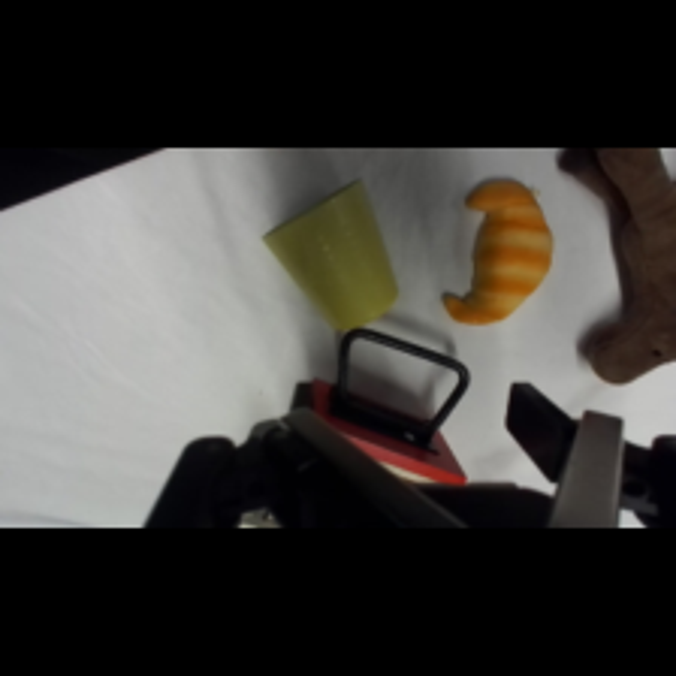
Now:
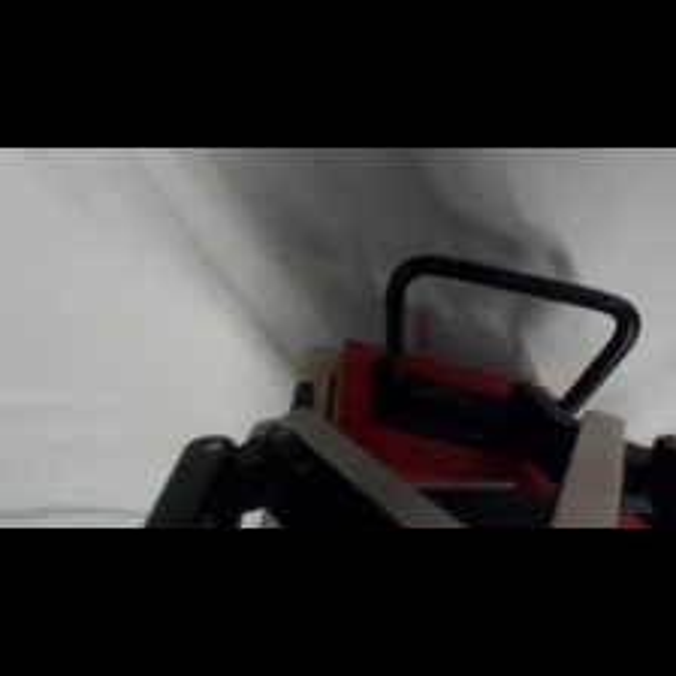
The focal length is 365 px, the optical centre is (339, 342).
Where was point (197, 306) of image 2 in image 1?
[195, 404]
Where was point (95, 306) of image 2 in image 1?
[129, 386]
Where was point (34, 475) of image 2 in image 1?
[18, 482]
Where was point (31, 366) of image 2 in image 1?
[63, 409]
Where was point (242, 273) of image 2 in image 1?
[230, 394]
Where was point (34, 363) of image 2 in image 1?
[67, 408]
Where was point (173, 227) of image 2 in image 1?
[198, 360]
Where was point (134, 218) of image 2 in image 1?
[177, 349]
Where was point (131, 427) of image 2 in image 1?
[114, 465]
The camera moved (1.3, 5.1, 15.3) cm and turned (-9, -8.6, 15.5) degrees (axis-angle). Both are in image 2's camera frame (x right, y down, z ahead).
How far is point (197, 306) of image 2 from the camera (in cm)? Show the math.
Same point in image 1: (195, 404)
Lens distortion: small
With the camera's turn undone = (195, 404) rotated by (9, 8.6, -15.5) degrees = (270, 372)
Shift in x = 270 − 197 = 73 px
Pixels from centre = 270 − 339 = -69 px
Depth = (focal length × move right − pixels from centre × move ahead) / shift = (365 × 1.3 − (-69) × 15.3) / 73 = (474.5 − (-1055.7)) / 73 = 1530.2 / 73 = 21.0 cm
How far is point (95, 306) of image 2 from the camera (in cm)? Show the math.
Same point in image 1: (129, 386)
Lens distortion: small
With the camera's turn undone = (129, 386) rotated by (9, 8.6, -15.5) degrees = (209, 371)
Shift in x = 209 − 95 = 114 px
Pixels from centre = 209 − 339 = -130 px
Depth = (focal length × move right − pixels from centre × move ahead) / shift = (365 × 1.3 − (-130) × 15.3) / 114 = (474.5 − (-1989)) / 114 = 2463.5 / 114 = 21.6 cm
